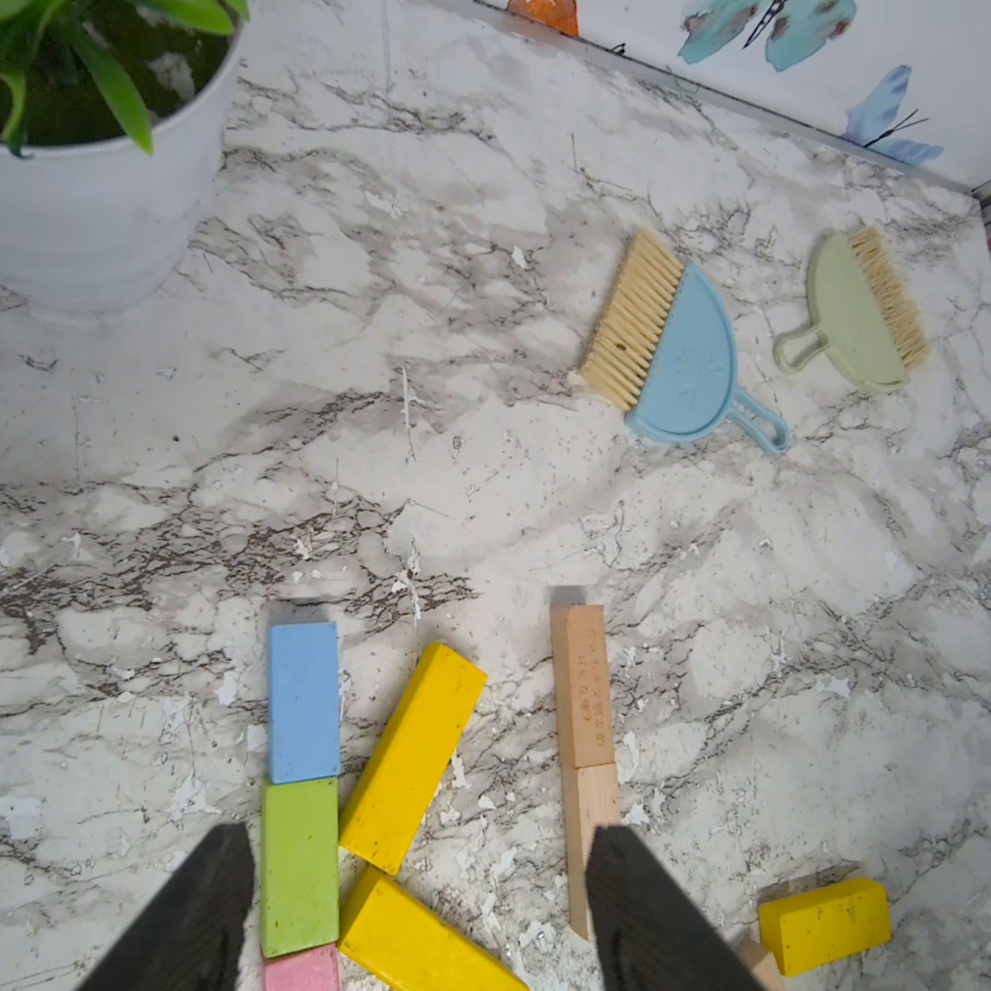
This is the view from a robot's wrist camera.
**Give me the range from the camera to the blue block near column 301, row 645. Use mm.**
245 millimeters

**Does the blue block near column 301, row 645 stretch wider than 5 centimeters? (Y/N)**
N

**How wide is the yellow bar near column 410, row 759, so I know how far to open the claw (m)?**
0.032 meters

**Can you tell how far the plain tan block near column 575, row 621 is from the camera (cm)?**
29.7 centimeters

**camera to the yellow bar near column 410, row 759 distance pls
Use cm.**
25.5 centimeters

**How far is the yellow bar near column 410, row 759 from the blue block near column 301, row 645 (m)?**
0.068 meters

